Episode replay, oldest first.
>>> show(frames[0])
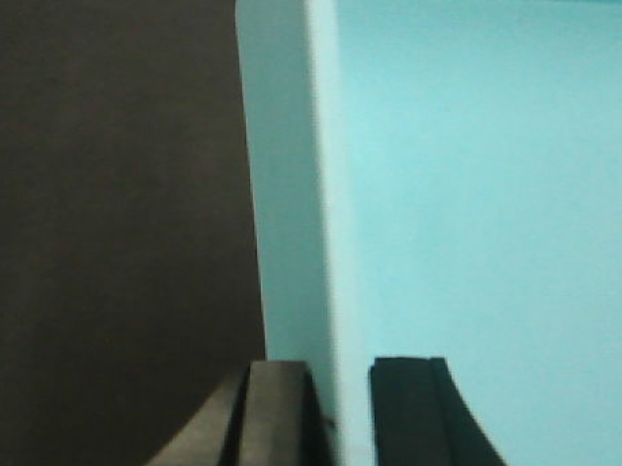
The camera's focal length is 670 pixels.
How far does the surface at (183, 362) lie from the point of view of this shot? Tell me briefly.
Looks like 518 mm.
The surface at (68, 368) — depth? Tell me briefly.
Estimated at 504 mm.
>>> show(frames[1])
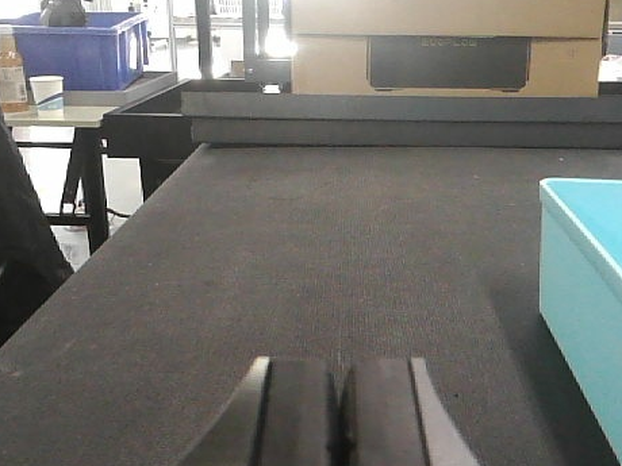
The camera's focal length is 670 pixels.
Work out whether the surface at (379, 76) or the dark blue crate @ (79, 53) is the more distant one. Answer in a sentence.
The dark blue crate @ (79, 53) is farther.
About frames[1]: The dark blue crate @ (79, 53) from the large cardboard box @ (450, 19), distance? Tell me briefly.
Straight line: 1001 mm.
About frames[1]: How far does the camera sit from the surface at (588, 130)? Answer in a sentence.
I'd estimate 989 mm.
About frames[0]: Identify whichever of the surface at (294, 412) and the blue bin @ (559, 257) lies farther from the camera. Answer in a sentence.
I think the blue bin @ (559, 257).
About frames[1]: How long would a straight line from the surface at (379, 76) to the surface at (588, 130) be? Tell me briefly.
approx 321 mm
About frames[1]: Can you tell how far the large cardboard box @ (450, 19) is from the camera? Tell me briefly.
979 mm, roughly.
